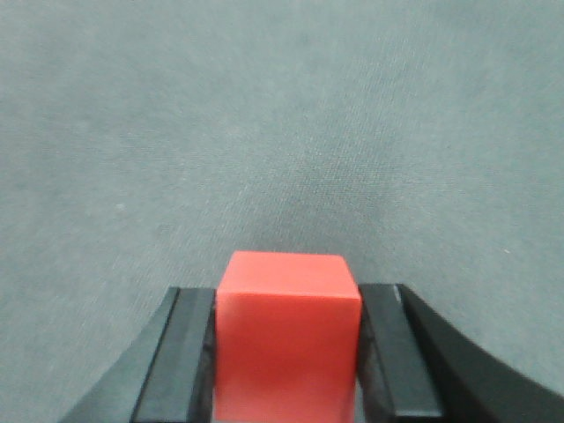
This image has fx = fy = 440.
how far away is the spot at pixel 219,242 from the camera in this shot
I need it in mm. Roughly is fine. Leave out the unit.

290

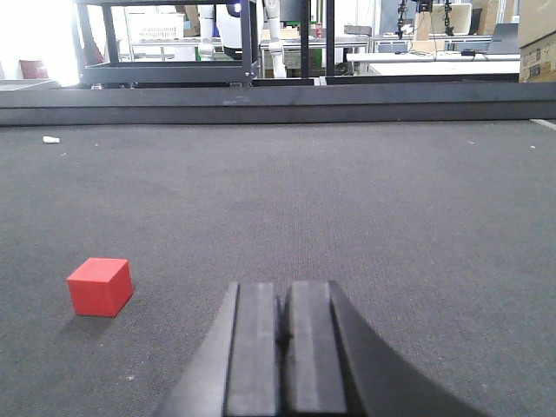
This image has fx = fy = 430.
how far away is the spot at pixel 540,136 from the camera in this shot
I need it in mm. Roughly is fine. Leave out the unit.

817

